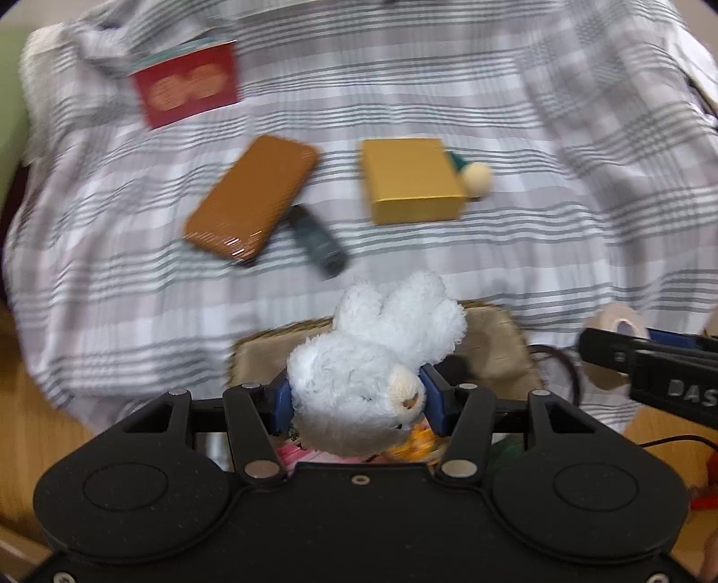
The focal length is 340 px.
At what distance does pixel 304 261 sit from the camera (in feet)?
0.889

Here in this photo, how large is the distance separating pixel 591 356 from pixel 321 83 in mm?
455

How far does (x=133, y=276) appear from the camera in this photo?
10.28 inches

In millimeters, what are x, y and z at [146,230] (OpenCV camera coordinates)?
(-215, -61, 281)

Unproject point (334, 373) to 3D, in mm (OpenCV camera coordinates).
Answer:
(-10, 30, 119)

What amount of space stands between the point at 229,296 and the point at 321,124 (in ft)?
0.785

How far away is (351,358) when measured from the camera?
0.122 meters

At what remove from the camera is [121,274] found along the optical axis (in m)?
0.260

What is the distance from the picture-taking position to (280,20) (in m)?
0.333

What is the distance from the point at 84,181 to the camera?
29.4 cm

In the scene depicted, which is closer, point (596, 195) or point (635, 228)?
point (635, 228)

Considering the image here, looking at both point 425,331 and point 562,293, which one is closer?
point 425,331

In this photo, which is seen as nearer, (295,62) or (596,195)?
(596,195)

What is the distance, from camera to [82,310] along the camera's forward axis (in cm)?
24.1

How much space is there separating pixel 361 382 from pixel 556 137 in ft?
1.410

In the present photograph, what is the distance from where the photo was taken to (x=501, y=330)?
267 millimetres

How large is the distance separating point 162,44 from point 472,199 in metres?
0.465
